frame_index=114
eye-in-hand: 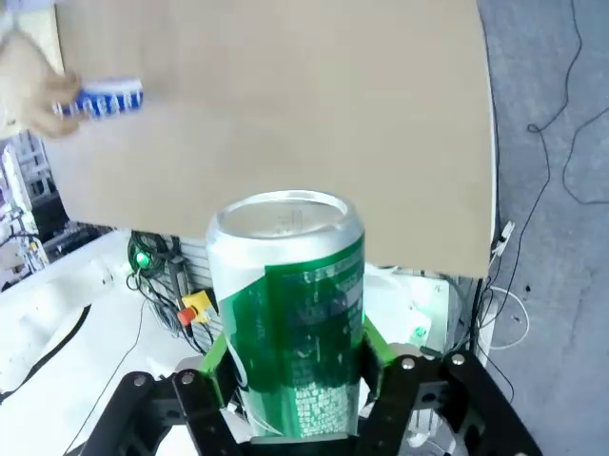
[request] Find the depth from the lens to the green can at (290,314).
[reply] ~99 mm
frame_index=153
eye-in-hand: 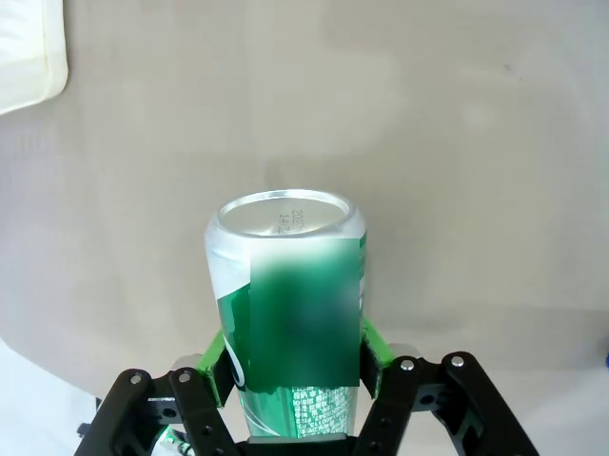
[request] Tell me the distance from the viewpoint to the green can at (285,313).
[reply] ~99 mm
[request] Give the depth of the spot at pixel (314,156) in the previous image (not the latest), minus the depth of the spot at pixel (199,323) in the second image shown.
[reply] 141 mm
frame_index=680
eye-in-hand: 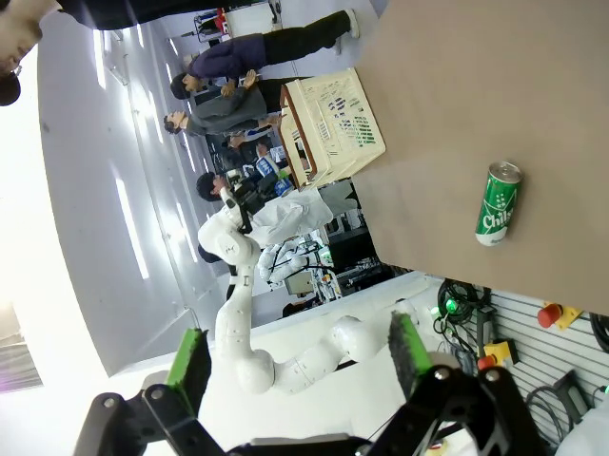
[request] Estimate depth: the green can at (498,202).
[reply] ~441 mm
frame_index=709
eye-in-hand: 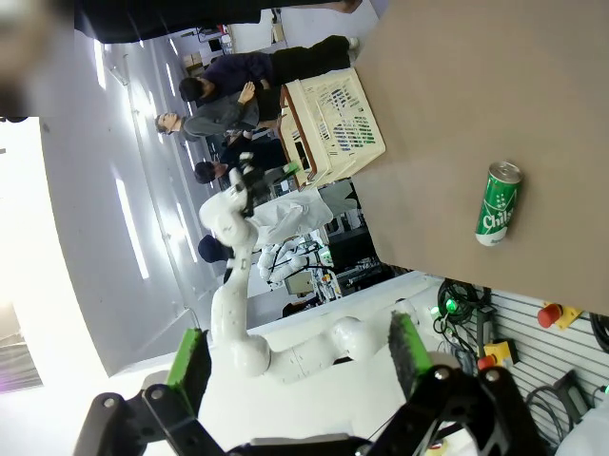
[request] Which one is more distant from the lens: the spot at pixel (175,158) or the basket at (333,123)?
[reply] the spot at pixel (175,158)
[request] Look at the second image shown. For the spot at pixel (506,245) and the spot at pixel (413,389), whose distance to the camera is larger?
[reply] the spot at pixel (506,245)
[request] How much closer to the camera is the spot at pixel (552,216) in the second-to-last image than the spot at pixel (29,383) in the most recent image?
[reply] 1551 mm
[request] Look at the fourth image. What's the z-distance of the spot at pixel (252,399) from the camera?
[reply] ~1927 mm
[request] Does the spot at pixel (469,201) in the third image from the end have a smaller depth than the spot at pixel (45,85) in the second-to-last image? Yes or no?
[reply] yes
